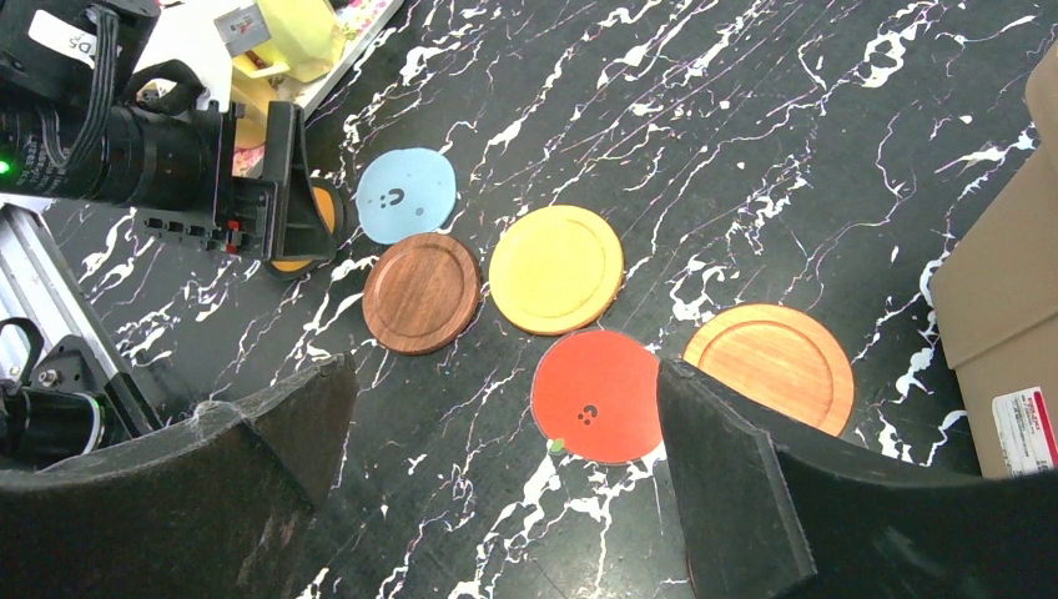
Input: Determine whether the yellow-orange coaster located at (x=557, y=270) is narrower than 0.05 metres. Answer yes or no.
Output: no
Input: Could you figure out which of the light wooden coaster located at (x=769, y=362) and the yellow-orange coaster located at (x=557, y=270) is farther away? Reply in plain English.
Output: The yellow-orange coaster lies farther out.
Input: In the actual world, the light wooden coaster located at (x=769, y=362) is how far from the red coaster located at (x=596, y=397)? Report lengths in meters. Reply in plain English.
Output: Looks like 0.098 metres.
